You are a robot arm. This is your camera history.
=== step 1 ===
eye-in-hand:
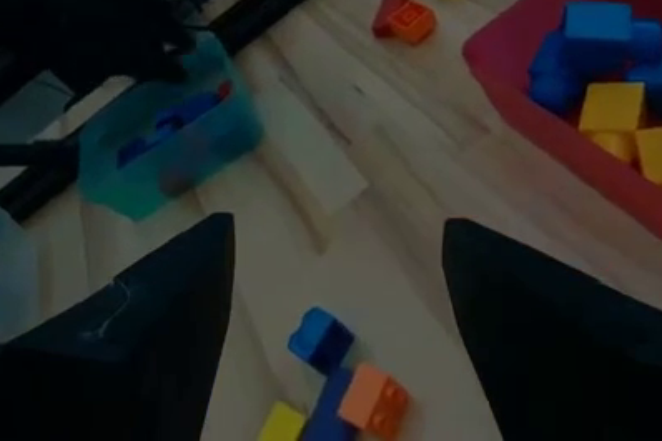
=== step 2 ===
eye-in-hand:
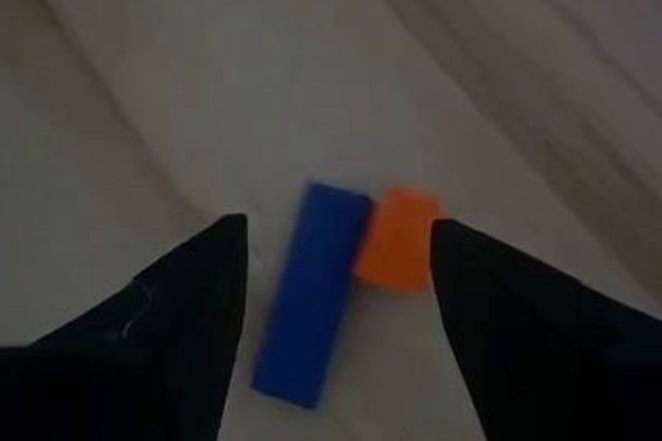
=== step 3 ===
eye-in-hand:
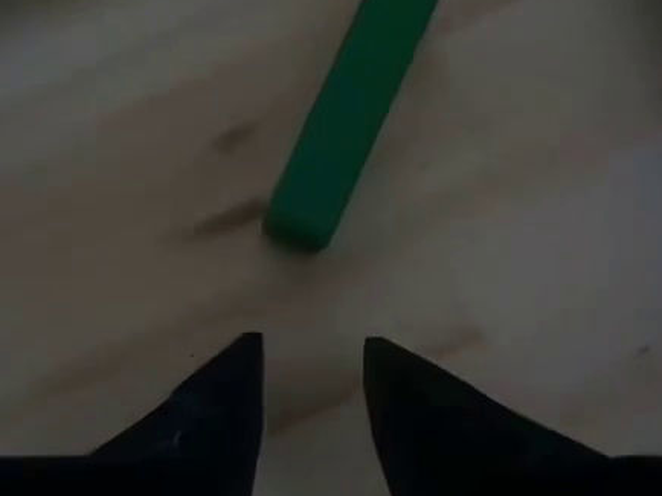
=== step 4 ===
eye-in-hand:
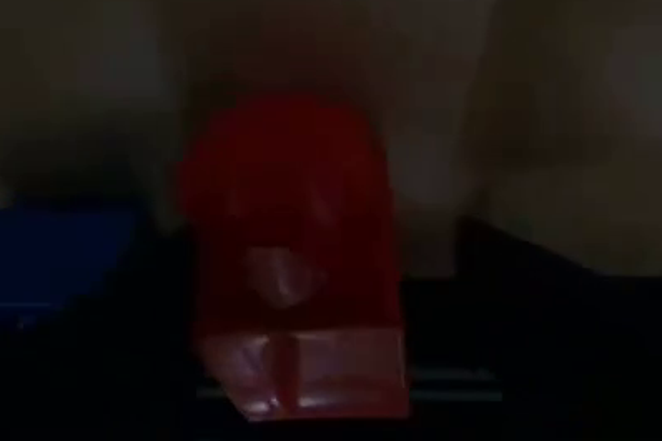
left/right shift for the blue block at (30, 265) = left: 5.4 centimetres
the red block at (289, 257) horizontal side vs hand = left
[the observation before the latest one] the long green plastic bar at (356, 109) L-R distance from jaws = right: 0.9 centimetres
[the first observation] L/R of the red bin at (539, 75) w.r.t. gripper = right
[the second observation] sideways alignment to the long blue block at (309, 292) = left: 0.5 centimetres
